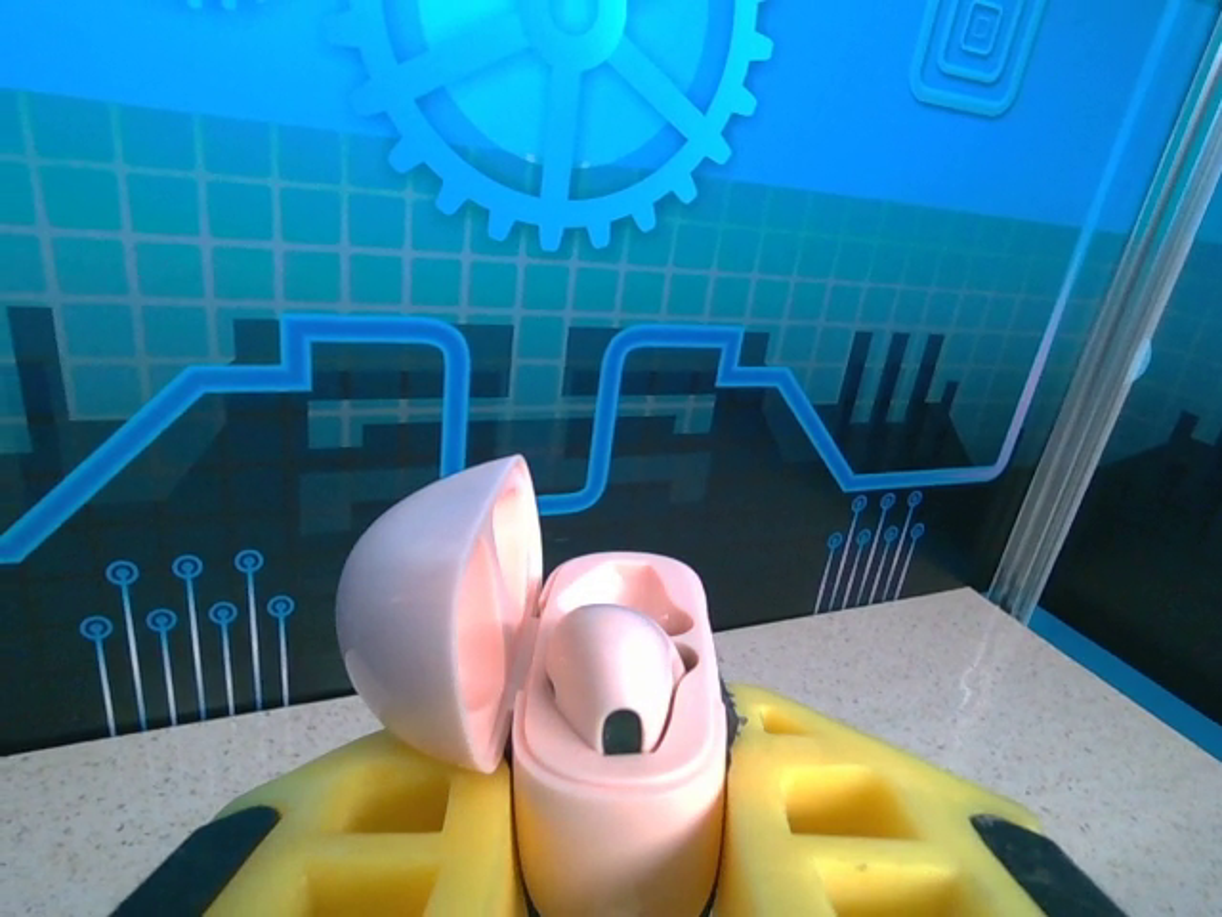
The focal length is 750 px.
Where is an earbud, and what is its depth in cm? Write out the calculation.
Position in the image: (613, 663)
Opposite edges: (586, 743), (632, 609)
Apparent size = sqrt((632 - 586)^2 + (743 - 609)^2) = 142 px
Actual size: about 1.3 cm
Depth = focal length * actual size / apparent size = 750 * 1.3 / 142 = 6.9 cm
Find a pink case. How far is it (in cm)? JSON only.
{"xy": [447, 621], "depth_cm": 6.0}
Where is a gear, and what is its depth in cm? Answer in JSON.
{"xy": [396, 86], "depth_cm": 42.6}
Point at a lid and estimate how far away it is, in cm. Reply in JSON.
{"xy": [440, 583], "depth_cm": 6.2}
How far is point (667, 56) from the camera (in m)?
0.480
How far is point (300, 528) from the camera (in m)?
0.508
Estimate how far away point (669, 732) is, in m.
0.067
